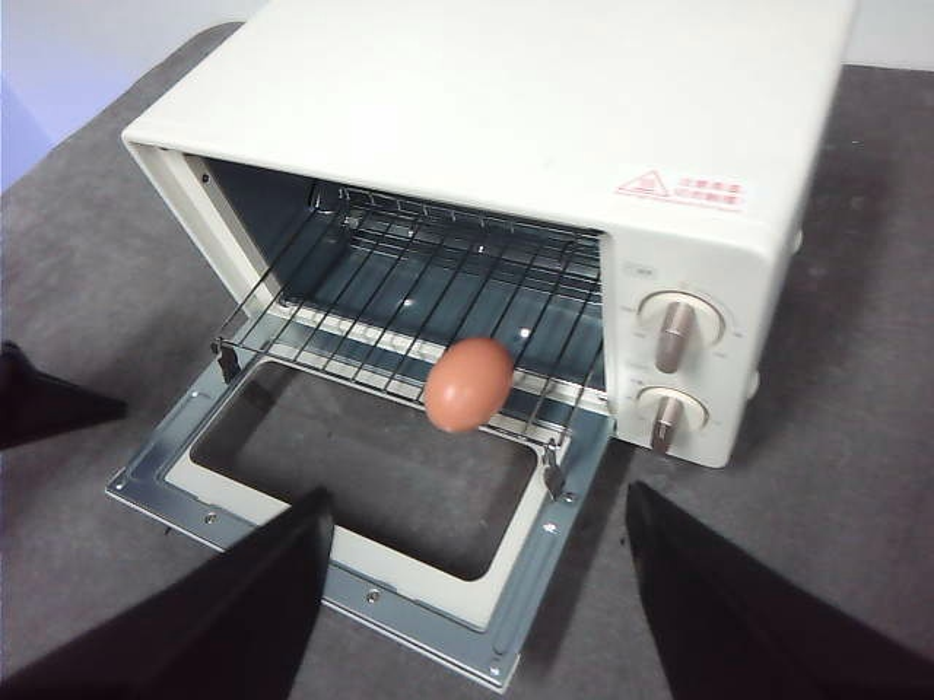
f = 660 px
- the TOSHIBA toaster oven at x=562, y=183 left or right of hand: right
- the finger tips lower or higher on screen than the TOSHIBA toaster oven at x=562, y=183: lower
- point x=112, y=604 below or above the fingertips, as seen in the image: below
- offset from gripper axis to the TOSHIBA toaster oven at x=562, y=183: 1.4 inches right, 1.4 inches up
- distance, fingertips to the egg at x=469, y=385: 9.2 inches
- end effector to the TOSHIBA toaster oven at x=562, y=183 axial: 7.4 inches
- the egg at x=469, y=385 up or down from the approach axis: down
